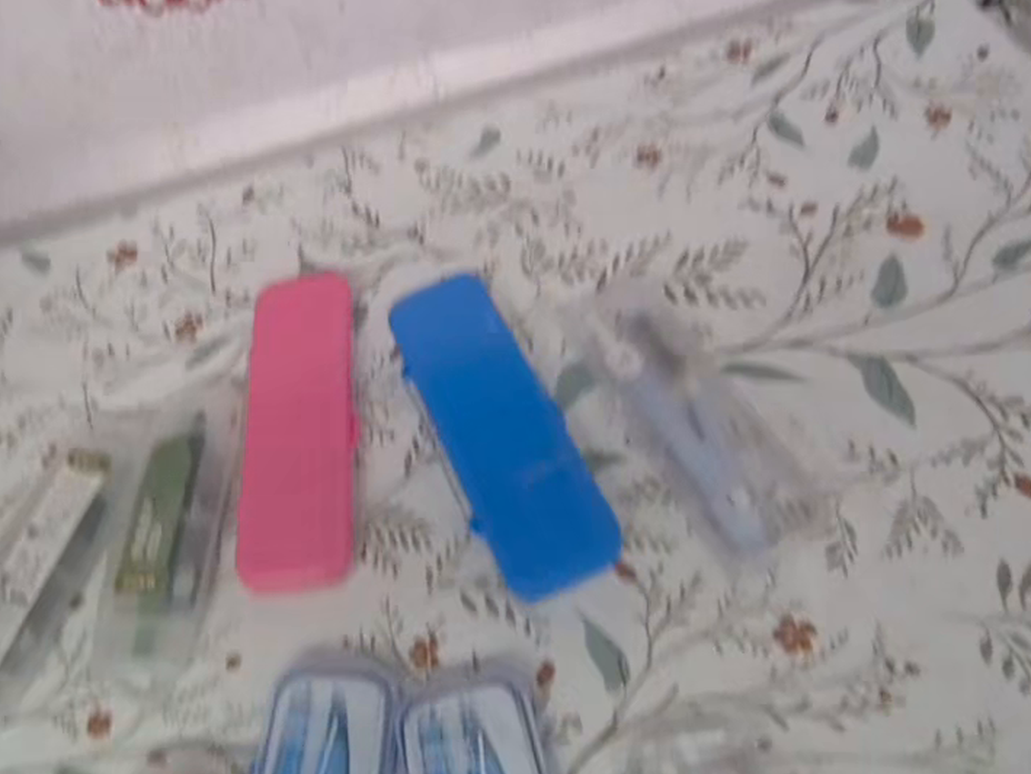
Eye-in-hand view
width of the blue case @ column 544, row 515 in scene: 5.3 cm
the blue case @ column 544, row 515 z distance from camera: 39.7 cm
